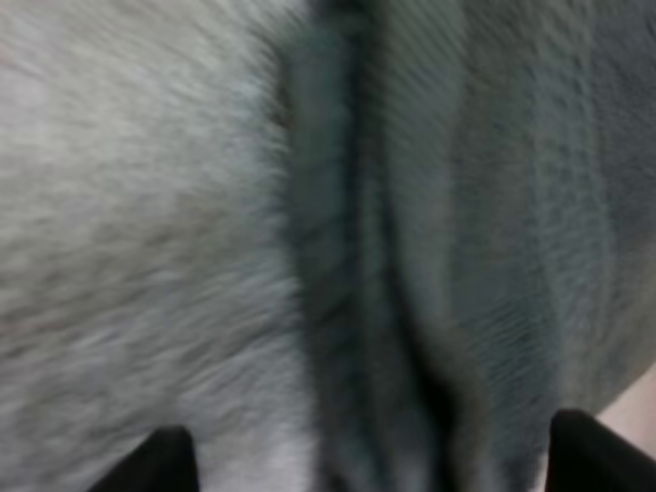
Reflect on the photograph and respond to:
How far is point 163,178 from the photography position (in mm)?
94

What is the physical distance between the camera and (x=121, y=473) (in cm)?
7.9

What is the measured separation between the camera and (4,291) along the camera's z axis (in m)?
0.081

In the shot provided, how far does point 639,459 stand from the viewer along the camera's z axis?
7.9 cm

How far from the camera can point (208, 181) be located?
0.100 m

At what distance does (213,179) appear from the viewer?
0.100m

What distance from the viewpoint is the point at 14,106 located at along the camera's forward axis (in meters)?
0.077
